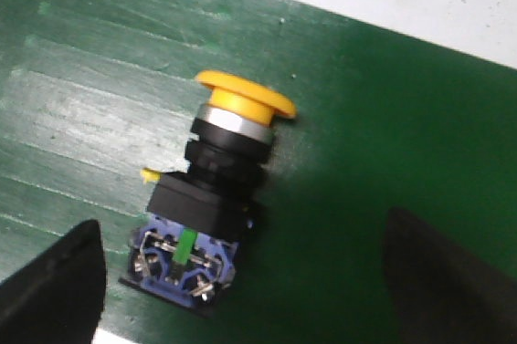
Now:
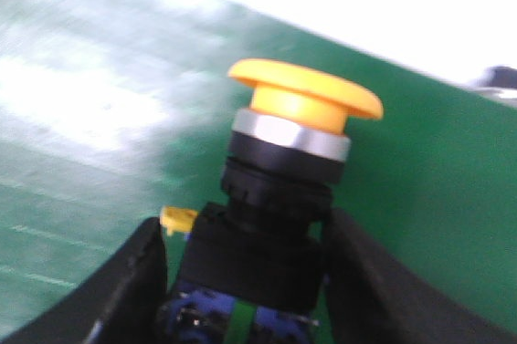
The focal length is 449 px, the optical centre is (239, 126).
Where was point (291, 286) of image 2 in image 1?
on the gripper
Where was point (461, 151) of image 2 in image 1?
out of view
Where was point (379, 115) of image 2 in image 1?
moved
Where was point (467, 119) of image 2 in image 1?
out of view
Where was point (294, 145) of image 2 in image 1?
moved
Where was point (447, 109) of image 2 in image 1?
out of view
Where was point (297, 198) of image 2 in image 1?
moved
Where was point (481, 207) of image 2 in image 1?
out of view
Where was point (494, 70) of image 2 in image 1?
out of view
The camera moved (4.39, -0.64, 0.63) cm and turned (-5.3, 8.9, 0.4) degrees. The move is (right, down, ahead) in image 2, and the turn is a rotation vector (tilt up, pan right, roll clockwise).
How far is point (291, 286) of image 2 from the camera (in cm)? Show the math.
Match in image 1: it moves with the camera, so can't triangulate
Estimated depth: about 7.9 cm
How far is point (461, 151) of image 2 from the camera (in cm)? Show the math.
Match in image 1: out of view, so can't triangulate
Estimated depth: about 18.9 cm
